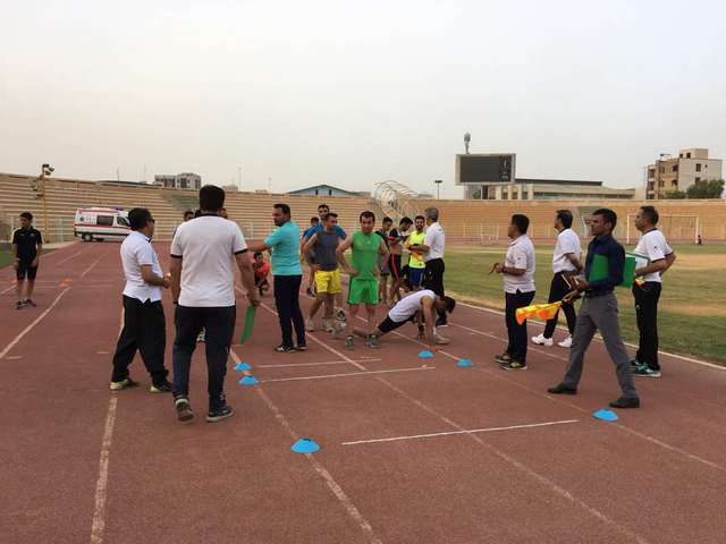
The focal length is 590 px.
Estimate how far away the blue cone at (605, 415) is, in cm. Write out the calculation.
Edge pixels: (592, 413), (618, 417)
Real span ≈ 23.1 cm
Span in the image = sqrt((618 - 592)^2 + (417 - 413)^2) = 26 px
Depth = focal length * real span / span in the image = 590 * 23.1 / 26 = 524.2 cm
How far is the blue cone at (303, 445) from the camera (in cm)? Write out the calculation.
Edge pixels: (290, 447), (320, 447)
Real span ≈ 22.2 cm
Span in the image = 320 - 290 = 30 px
Depth = focal length * real span / span in the image = 590 * 22.2 / 30 = 436.6 cm
